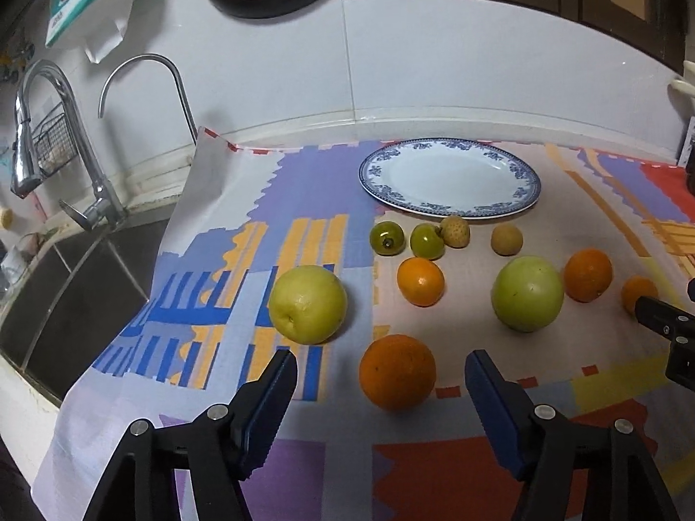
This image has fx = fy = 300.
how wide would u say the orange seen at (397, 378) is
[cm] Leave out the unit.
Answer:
3.9
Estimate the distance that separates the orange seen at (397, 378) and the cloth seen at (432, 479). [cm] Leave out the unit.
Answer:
5.9
